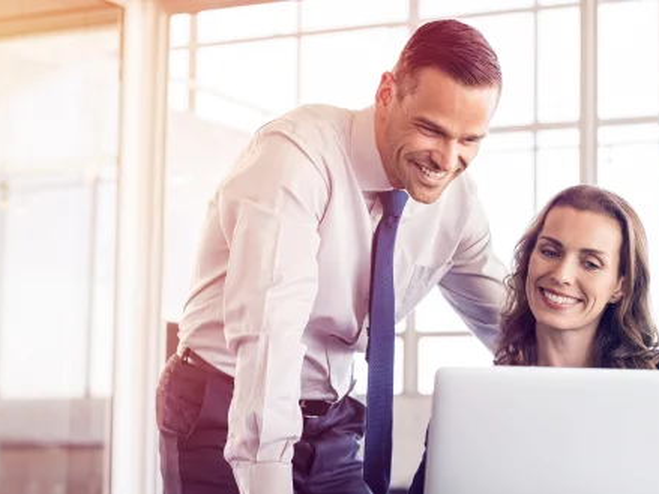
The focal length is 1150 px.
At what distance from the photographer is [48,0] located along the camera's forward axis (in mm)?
4579

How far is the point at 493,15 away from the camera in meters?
4.15

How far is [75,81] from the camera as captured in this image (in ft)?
14.9

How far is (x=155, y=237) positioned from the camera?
463 cm

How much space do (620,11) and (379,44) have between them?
96cm

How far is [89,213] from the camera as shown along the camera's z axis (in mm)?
4588

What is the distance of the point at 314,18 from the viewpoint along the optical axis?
451cm

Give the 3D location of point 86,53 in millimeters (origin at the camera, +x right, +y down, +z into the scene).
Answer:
(-957, -763, 4565)

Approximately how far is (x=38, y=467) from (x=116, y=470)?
0.30m

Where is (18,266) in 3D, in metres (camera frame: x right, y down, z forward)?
(-1.18, 0.07, 4.41)

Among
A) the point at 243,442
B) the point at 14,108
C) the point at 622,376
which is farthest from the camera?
the point at 14,108

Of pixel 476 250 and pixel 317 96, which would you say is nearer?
pixel 476 250

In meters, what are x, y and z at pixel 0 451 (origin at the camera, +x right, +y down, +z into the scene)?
(-1.25, 0.78, 4.44)

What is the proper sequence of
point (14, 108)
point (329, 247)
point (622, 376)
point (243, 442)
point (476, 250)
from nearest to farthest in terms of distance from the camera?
point (622, 376) → point (243, 442) → point (329, 247) → point (476, 250) → point (14, 108)

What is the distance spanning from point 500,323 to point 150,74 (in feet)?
8.51

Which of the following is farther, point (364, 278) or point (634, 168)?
point (634, 168)

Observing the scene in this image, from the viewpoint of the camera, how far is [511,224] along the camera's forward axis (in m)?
4.08

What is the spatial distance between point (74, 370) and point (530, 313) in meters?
2.62

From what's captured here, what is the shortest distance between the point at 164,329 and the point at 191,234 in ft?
1.31

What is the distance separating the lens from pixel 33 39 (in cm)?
454

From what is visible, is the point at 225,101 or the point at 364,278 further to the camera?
the point at 225,101

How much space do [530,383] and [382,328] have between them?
759 millimetres

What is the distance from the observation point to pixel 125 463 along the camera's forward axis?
14.9 ft
